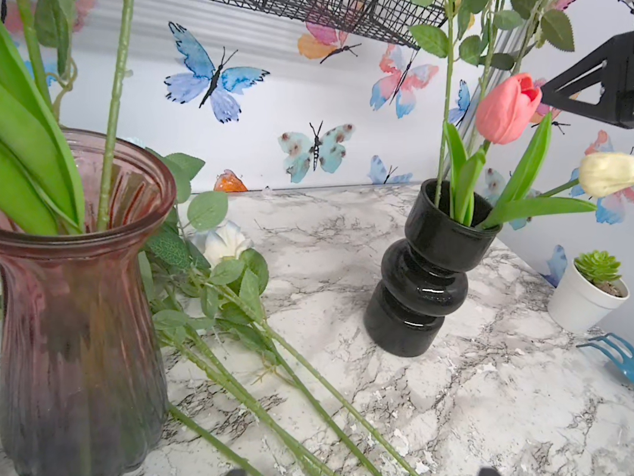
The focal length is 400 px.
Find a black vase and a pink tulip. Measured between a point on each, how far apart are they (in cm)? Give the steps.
Black vase: pixel (422, 288), depth ≈ 43.0 cm
Pink tulip: pixel (506, 109), depth ≈ 26.3 cm
Difference in the image plane ≈ 12.5 cm
Depth difference = 43.0 − 26.3 = 16.7 cm
Distance = √(difference in the image plane² + depth difference²) = √(12.5² + 16.7²) = 20.9 cm
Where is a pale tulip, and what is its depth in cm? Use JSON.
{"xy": [609, 171], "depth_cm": 30.6}
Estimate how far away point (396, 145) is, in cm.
81.0
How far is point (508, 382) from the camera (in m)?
0.51
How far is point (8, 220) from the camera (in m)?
0.20
